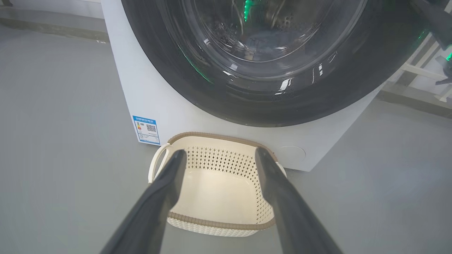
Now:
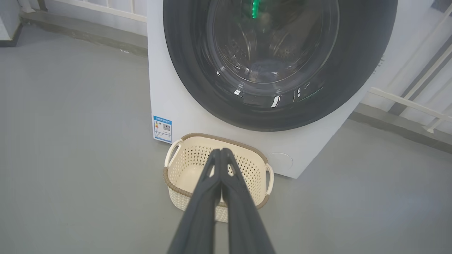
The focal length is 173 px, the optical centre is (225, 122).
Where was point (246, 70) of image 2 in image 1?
[240, 45]
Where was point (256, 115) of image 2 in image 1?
[260, 105]
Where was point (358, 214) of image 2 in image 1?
[382, 206]
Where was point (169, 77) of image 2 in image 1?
[142, 66]
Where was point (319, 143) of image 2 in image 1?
[338, 132]
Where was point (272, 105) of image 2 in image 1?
[279, 91]
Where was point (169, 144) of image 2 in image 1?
[157, 146]
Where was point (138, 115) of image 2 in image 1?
[120, 115]
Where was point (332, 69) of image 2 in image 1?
[362, 33]
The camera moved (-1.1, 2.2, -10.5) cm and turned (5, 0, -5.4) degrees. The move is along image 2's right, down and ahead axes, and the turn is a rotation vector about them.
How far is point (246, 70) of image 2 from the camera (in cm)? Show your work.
Same point in image 1: (240, 45)
Lens distortion: small
Without the rotation = (240, 45) rotated by (-5, 0, 5.4) degrees = (246, 64)
Shift in y = 64 − 70 = -6 px, too small to triangulate
Estimated depth ≈ 46.4 cm
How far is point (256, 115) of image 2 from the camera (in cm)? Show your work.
Same point in image 1: (260, 105)
Lens distortion: small
Without the rotation = (260, 105) rotated by (-5, 0, 5.4) degrees = (261, 123)
Shift in y = 123 − 115 = 8 px, too small to triangulate
Estimated depth ≈ 45.9 cm
